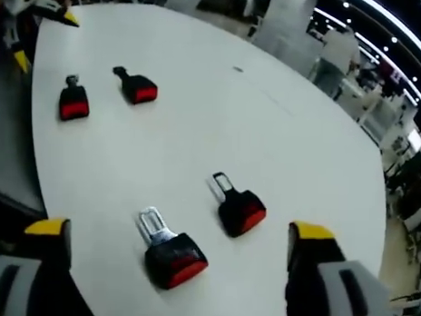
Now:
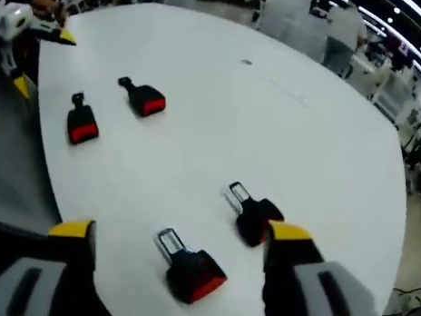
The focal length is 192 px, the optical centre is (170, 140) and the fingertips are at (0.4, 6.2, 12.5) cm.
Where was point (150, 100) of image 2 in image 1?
[142, 88]
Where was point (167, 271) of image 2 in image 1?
[145, 253]
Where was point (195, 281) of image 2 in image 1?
[175, 265]
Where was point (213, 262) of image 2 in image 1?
[195, 246]
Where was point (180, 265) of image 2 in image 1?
[159, 247]
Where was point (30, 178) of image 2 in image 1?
[14, 145]
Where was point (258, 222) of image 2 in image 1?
[240, 212]
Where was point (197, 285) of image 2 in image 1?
[176, 270]
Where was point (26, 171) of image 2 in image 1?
[11, 137]
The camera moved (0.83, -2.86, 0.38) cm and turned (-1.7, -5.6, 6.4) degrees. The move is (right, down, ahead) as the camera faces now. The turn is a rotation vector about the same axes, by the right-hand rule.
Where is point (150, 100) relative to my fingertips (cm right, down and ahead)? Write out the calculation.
Match in image 1: (142, 88)
Lens distortion: too large to triangulate
Estimated depth ≈ 32.4 cm
Right of the camera = (x - centre x) * depth / focal length = (150 - 170) * 32.4 / 192 = -3.4 cm
Down from the camera = (y - centre y) * depth / focal length = (100 - 140) * 32.4 / 192 = -6.8 cm
Offset = (right, down, depth) - fingertips = (-3.4, -6.8, 32.4) - (0.4, 6.2, 12.5) = (-3.8, -13.0, 19.9) cm
Between the fingers? no
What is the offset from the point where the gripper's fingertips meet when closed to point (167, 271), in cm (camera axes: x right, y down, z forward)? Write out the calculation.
Match in image 1: (145, 253)
Lens distortion: too large to triangulate
Estimated depth ≈ 16.1 cm
Right of the camera ≈ -0.3 cm
Down from the camera ≈ 13.3 cm
Offset = (right, down, depth) - fingertips = (-0.3, 13.3, 16.1) - (0.4, 6.2, 12.5) = (-0.7, 7.1, 3.6) cm
Between the fingers? no
